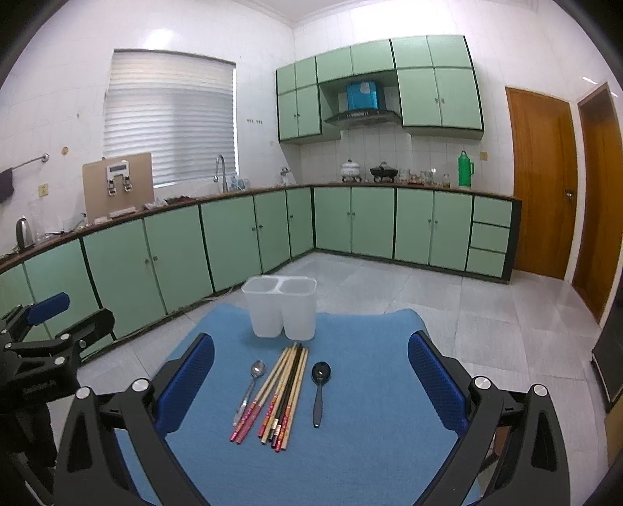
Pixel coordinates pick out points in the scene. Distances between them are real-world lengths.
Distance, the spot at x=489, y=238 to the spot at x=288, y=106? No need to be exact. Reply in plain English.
About 2.6 metres apart.

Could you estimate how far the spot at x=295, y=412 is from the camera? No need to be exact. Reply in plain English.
The depth is 0.3 metres.

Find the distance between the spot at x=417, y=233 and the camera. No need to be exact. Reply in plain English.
I'd say 2.0 metres.

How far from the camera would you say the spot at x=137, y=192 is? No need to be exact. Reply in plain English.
Roughly 1.3 metres from the viewpoint.

